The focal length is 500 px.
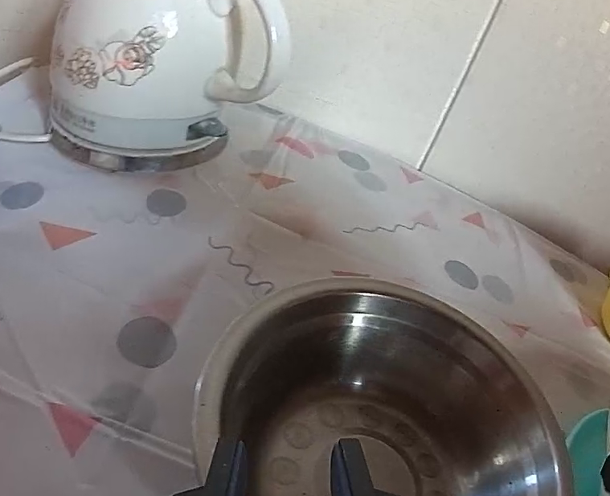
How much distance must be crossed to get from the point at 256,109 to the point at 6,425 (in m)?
0.372

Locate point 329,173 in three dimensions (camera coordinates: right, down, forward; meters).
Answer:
(0.021, -0.064, 0.422)

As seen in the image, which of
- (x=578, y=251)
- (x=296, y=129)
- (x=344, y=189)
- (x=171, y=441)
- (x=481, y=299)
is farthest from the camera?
(x=578, y=251)

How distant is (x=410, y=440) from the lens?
0.240 metres

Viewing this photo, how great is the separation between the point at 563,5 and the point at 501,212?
233mm

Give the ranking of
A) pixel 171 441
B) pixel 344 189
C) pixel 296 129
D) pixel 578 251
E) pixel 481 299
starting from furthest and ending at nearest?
1. pixel 578 251
2. pixel 296 129
3. pixel 344 189
4. pixel 481 299
5. pixel 171 441

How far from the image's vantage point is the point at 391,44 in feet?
1.399

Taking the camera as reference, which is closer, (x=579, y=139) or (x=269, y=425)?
(x=269, y=425)

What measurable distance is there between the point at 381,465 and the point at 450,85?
1.157 ft

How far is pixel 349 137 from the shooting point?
48.9 centimetres

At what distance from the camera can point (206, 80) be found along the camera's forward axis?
1.082 feet

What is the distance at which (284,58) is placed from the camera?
0.999ft

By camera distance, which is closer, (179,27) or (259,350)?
(259,350)

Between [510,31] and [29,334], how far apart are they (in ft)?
1.455

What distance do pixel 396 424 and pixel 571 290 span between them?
10.95 inches

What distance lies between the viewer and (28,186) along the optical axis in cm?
30.3

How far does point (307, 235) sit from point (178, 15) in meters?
0.176

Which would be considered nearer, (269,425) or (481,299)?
(269,425)

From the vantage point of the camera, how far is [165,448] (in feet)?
0.657

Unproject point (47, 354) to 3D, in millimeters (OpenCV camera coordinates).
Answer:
(-127, 49, 216)

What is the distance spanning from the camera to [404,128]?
18.68 inches

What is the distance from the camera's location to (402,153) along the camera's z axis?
490mm

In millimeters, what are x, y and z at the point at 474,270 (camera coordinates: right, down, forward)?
(138, 16, 386)
